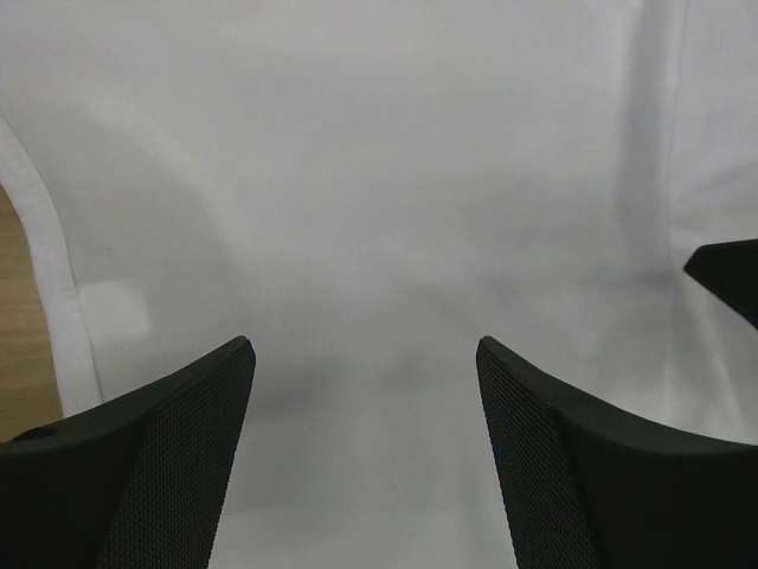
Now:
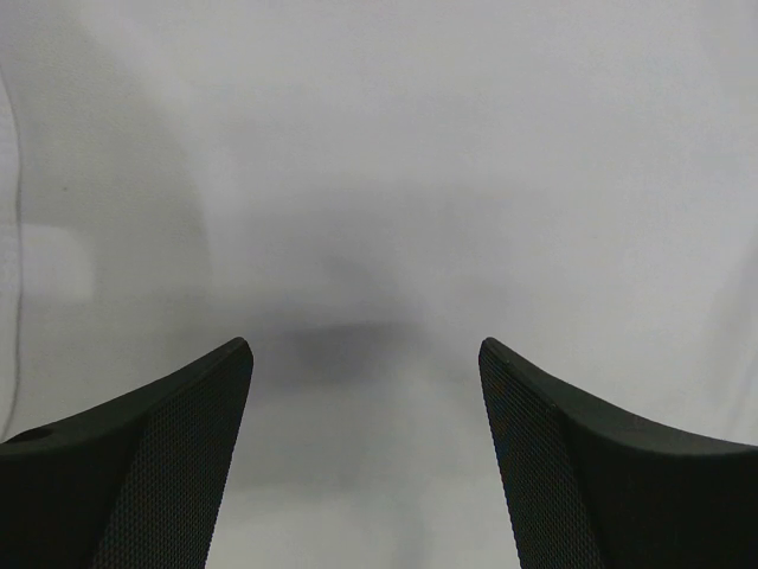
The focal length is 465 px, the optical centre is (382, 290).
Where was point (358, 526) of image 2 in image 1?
[274, 345]
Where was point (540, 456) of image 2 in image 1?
on the gripper
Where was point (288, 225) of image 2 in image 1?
[193, 73]
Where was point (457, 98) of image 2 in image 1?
out of view
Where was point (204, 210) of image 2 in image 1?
[118, 56]
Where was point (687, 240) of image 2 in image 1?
[525, 103]
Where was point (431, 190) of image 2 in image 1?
[312, 52]
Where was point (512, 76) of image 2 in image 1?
out of view
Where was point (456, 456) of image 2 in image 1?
[359, 279]
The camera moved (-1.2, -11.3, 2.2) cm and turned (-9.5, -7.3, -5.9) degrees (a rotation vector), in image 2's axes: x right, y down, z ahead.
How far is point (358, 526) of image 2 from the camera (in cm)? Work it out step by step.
In image 1: (274, 345)
Lens distortion: small
With the camera's turn undone = (274, 345) rotated by (9.5, 7.3, 5.9) degrees = (334, 259)
Shift in y = 259 − 526 = -267 px
Pixels from centre = 259 − 290 = -31 px
Depth = (focal length × move down − pixels from centre × move ahead) ÷ shift = (465 × (-11.3) − (-31) × 2.2) ÷ (-267) = (-5254.5 − (-68.2)) ÷ (-267) = -5186.3 ÷ (-267) = 19.4 cm
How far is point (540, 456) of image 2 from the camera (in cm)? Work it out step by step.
In image 1: it moves with the camera, so can't triangulate
Estimated depth ≈ 9.4 cm
